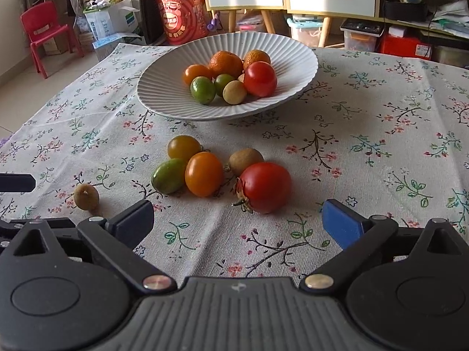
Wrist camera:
Q: I'm curious how wide the orange tomato at (204, 173) is. [cm] Round it. Number only.
A: 3
Q: Which is closer to where the photo was taken from, the lone brown longan at (86, 197) or the red tomato at (265, 188)?
A: red tomato
Q: Which sits in front relative to the camera, the red chair at (45, 31) or the floral cloth at (405, 146)?
A: floral cloth
